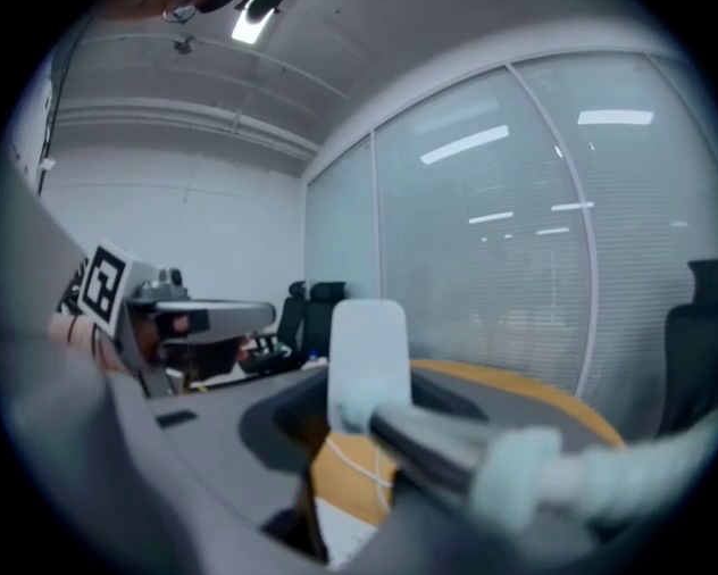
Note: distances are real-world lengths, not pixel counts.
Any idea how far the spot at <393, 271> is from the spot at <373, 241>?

26.8 cm

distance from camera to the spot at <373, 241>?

113.8 cm

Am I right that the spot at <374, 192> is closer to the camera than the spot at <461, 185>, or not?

no

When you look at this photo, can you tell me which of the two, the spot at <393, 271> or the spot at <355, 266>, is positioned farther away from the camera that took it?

the spot at <355, 266>

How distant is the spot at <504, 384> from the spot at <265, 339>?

153.1 cm

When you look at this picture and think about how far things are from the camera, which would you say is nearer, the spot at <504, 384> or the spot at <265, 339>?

the spot at <504, 384>

